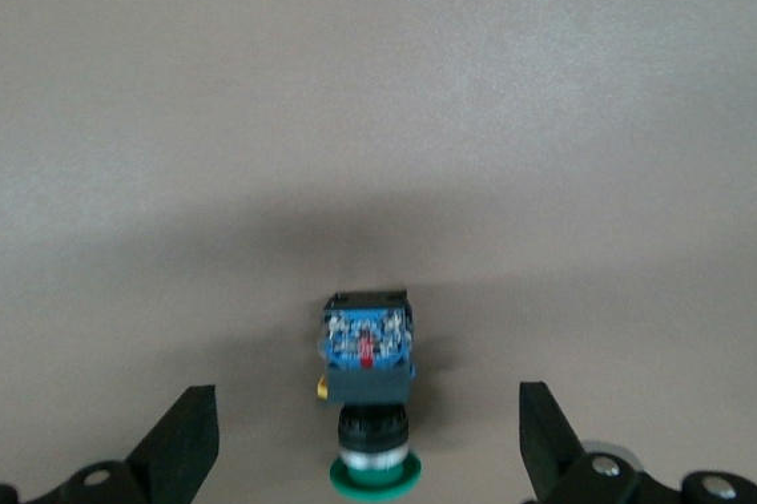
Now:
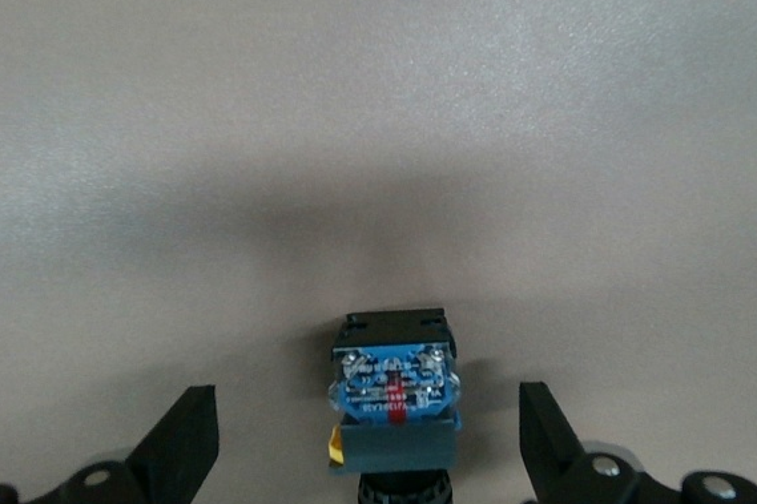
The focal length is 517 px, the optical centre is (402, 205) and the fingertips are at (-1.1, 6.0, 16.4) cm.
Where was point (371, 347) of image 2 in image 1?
[350, 311]
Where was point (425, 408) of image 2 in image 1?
[386, 358]
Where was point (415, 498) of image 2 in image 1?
[378, 424]
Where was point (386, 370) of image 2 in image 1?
[359, 328]
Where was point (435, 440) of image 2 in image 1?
[394, 382]
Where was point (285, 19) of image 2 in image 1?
[295, 76]
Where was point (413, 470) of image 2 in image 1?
[377, 403]
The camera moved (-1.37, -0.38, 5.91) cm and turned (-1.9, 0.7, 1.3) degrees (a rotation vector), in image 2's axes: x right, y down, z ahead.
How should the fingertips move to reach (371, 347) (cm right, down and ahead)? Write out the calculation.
Same point in image 1: (350, 311)
Lens distortion: small
Corrected for the turn = (350, 311) rotated by (1.9, -0.7, -1.3) degrees = (346, 295)
Parallax in y = 295 − 347 = -52 px
Pixels from centre = 295 − 205 = 90 px
Depth = (focal length × move down − pixels from centre × move ahead) / parallax = (517 × (-0.38) − 90 × 5.91) / (-52) = (-196.46 − 531.9) / (-52) = -728.36 / (-52) = 14.0 cm
Right of the camera = (x − centre x) × depth / focal length = (371 − 402) × 14.0 / 517 = -0.8 cm
Down from the camera = (y − centre y) × depth / focal length = (347 − 205) × 14.0 / 517 = 3.8 cm
From the fingertips = (right, down, depth) − fingertips = (-0.8, 3.8, 14.0) − (-1.1, 6.0, 16.4) = (0.3, -2.2, -2.4) cm
Between the fingers? no
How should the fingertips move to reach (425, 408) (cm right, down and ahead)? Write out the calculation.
Same point in image 1: (386, 358)
Lens distortion: small
Corrected for the turn = (386, 358) rotated by (1.9, -0.7, -1.3) degrees = (383, 340)
Parallax in y = 340 − 408 = -68 px
Pixels from centre = 340 − 205 = 135 px
Depth = (focal length × move down − pixels from centre × move ahead) / parallax = (517 × (-0.38) − 135 × 5.91) / (-68) = (-196.46 − 797.85) / (-68) = -994.31 / (-68) = 14.6 cm
Right of the camera = (x − centre x) × depth / focal length = (425 − 402) × 14.6 / 517 = 0.6 cm
Down from the camera = (y − centre y) × depth / focal length = (408 − 205) × 14.6 / 517 = 5.7 cm
From the fingertips = (right, down, depth) − fingertips = (0.6, 5.7, 14.6) − (-1.1, 6.0, 16.4) = (1.7, -0.3, -1.8) cm
Between the fingers? yes
